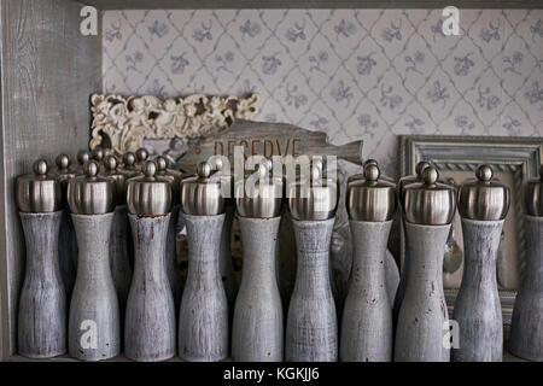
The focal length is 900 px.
[INFO] the stainless steel grinder top at (39,191) real width: 4.8 centimeters
[INFO] the carved wood ornament max extent: 22.4 centimeters
[INFO] the metal mill cap at (428,200) width, estimated: 5.3 centimeters
[INFO] the wooden sign camera range: 117.5 centimeters
